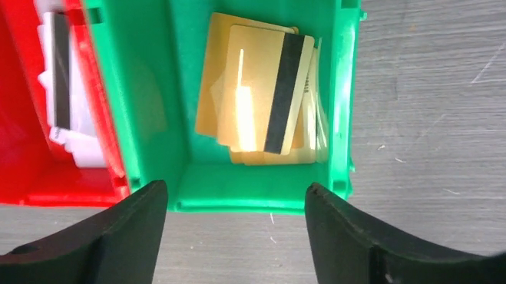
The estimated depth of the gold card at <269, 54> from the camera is 21.1 centimeters.
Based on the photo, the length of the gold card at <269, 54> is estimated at 8.3 centimeters.
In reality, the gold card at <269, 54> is 5.3 centimeters wide.
